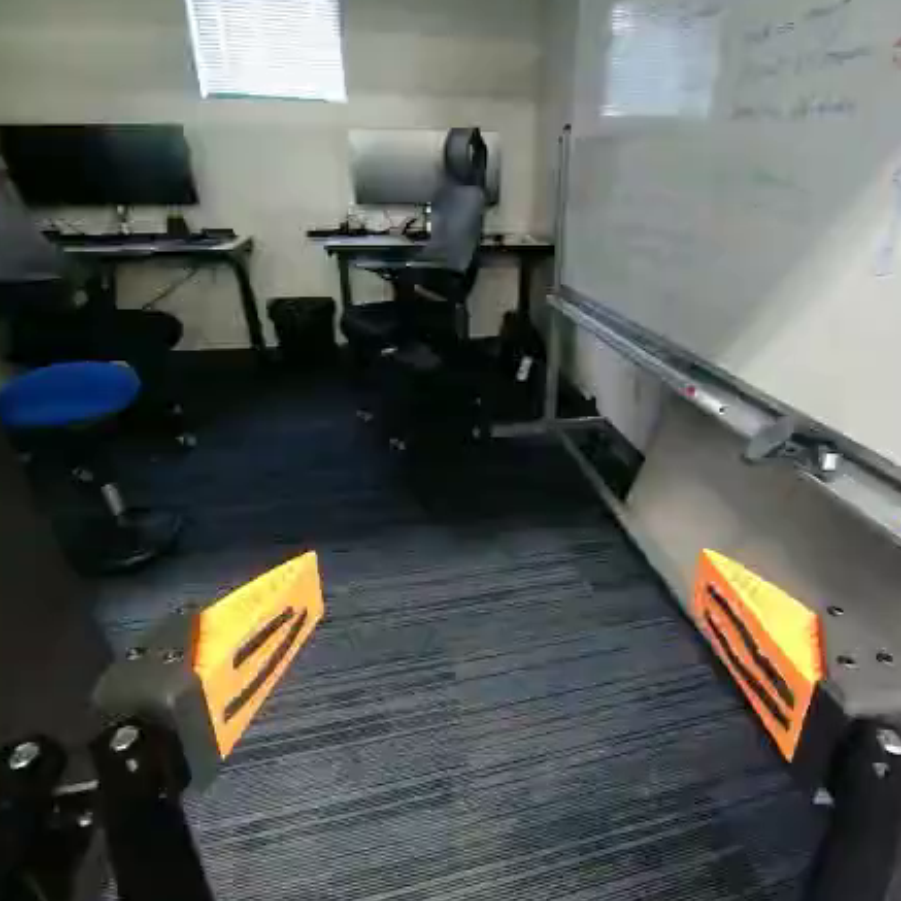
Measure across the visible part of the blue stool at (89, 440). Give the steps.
True size: about 60.8 cm
Edge pixels: (52, 365), (150, 561)
Size in pixels = sqrt((150 - 52)^2 + (561 - 365)^2) = 219 px
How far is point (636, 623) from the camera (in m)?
1.346
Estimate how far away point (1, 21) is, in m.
2.175
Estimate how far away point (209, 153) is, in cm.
261.8
